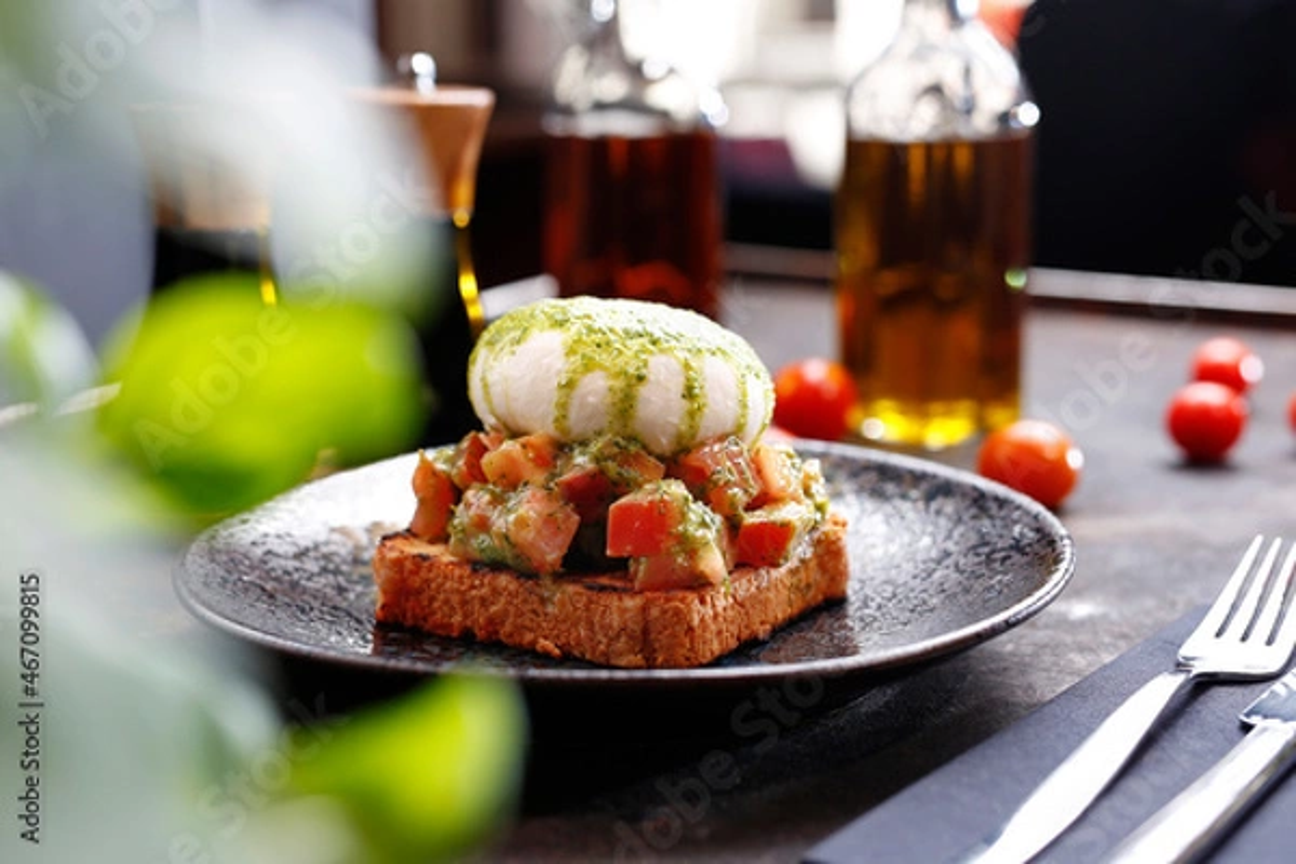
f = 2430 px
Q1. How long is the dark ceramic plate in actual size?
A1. 24.4 cm

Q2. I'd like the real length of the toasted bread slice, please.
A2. 11.9 cm

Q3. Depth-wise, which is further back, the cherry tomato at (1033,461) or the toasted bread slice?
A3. the cherry tomato

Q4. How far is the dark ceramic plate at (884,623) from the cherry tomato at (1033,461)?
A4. 19.5 cm

